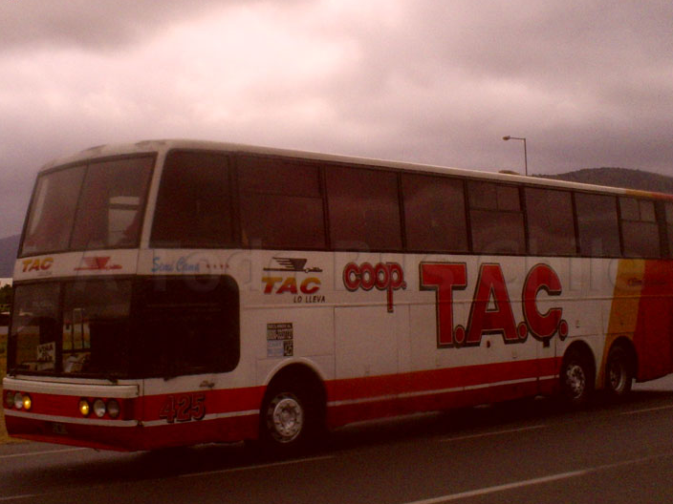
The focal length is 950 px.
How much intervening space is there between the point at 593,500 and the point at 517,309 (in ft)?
22.6

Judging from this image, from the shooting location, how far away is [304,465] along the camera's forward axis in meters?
10.9

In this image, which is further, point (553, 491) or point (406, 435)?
point (406, 435)

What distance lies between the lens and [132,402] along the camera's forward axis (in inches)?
386

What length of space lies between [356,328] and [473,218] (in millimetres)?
3020

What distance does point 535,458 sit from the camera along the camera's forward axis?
1078cm

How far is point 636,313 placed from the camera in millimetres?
17689

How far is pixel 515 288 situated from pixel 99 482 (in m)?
7.52

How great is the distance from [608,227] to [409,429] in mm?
5558

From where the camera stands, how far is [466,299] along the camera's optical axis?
1421 cm

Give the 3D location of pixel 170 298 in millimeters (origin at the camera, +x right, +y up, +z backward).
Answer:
(-1797, -503, -10305)

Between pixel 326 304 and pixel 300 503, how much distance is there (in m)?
3.90

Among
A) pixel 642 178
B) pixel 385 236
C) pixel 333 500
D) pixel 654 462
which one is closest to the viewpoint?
pixel 333 500

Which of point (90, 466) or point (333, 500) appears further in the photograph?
point (90, 466)

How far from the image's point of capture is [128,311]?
32.8 feet

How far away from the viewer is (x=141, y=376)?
32.6ft

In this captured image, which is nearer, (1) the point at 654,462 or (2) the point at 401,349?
(1) the point at 654,462

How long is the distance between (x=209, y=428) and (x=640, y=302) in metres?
10.3

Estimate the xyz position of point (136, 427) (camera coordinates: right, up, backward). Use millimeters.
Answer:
(-2066, -1810, -9805)

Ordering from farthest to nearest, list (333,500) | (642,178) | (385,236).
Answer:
1. (642,178)
2. (385,236)
3. (333,500)

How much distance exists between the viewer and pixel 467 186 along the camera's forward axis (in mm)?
14458

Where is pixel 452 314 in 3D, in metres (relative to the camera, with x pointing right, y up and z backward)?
(1.71, -0.92, -13.95)

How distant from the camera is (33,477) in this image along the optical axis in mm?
10451
